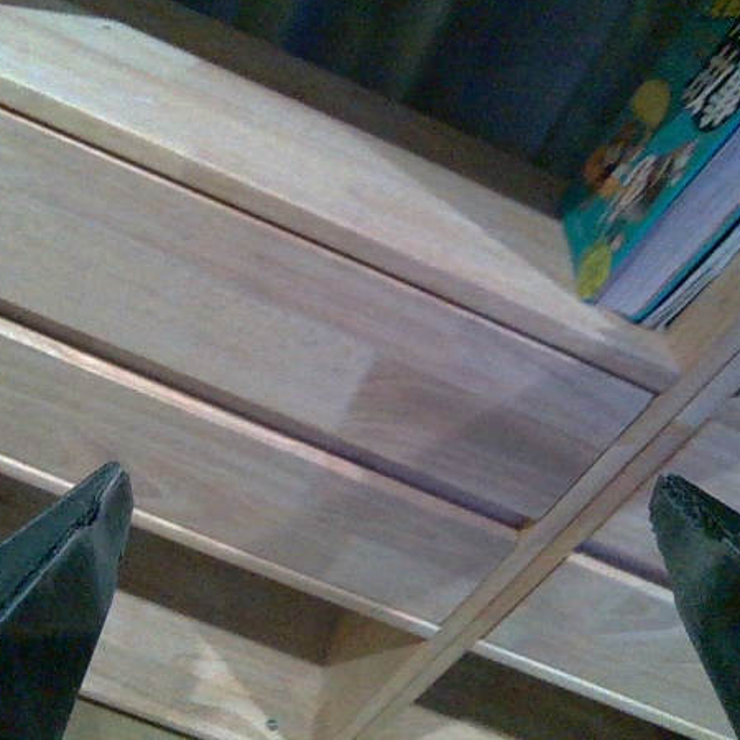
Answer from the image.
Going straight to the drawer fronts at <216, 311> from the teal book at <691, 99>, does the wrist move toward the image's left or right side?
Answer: left
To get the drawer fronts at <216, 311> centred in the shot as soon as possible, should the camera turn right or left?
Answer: left
